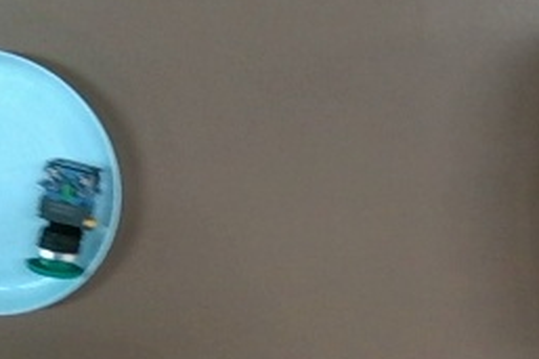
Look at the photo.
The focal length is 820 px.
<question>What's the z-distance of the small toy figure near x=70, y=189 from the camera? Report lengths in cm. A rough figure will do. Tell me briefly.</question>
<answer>The small toy figure near x=70, y=189 sits about 54 cm away.</answer>
